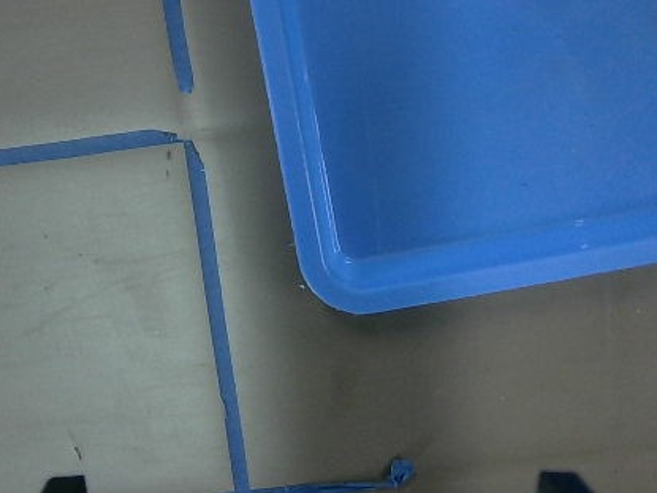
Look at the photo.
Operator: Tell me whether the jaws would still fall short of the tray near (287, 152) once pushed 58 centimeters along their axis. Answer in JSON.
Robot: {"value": false}
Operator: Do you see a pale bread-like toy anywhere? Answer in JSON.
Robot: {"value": false}
